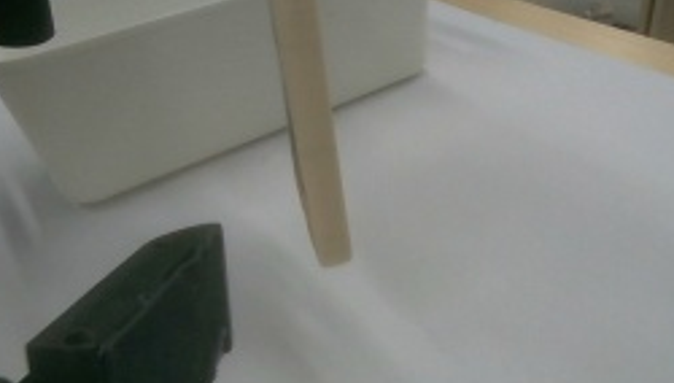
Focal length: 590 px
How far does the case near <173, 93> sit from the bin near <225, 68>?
about 3.2 cm

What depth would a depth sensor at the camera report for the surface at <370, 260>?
about 28.8 cm

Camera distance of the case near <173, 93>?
about 34.7 cm

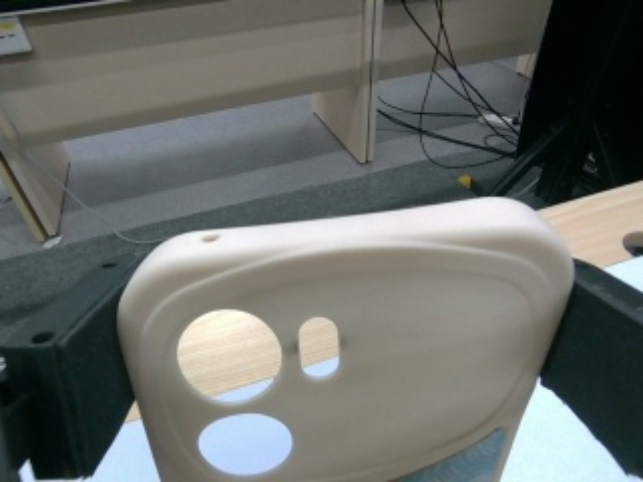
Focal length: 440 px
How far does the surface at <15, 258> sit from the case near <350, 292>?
about 169.5 cm

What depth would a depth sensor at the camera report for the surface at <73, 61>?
about 122.2 cm

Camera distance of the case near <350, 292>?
about 7.6 cm

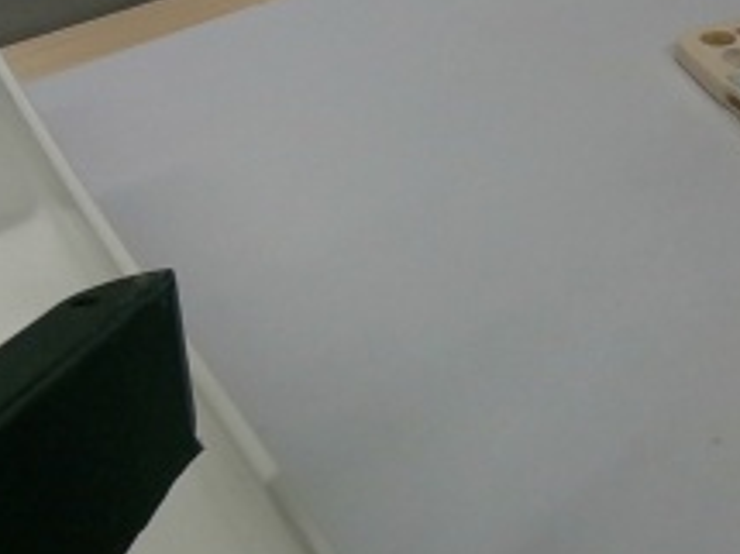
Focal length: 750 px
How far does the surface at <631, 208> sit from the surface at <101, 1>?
about 213.5 cm

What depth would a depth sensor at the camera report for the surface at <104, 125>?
about 36.9 cm

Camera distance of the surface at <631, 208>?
about 29.1 cm

